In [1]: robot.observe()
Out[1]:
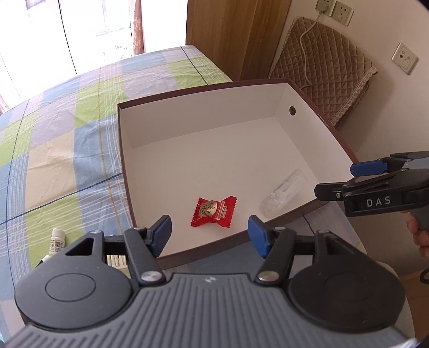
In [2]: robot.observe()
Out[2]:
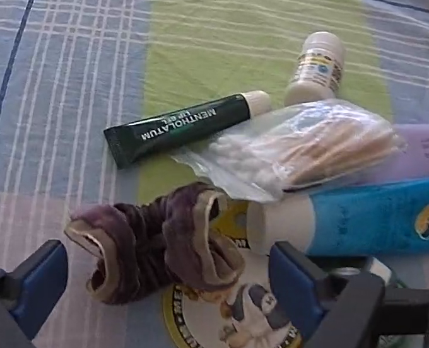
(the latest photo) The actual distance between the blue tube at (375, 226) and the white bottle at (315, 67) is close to 87 mm.
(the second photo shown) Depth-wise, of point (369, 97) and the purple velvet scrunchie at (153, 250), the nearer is the purple velvet scrunchie at (153, 250).
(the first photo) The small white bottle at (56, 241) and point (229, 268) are 290 mm apart.
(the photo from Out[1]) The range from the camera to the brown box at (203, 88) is 329 mm.
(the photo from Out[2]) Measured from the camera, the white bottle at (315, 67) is 236 mm away.
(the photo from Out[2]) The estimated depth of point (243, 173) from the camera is 192 mm.
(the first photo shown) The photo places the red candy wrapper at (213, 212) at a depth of 290 mm.
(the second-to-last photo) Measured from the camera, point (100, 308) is 41 mm away.
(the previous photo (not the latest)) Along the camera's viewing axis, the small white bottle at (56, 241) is 246 mm out.
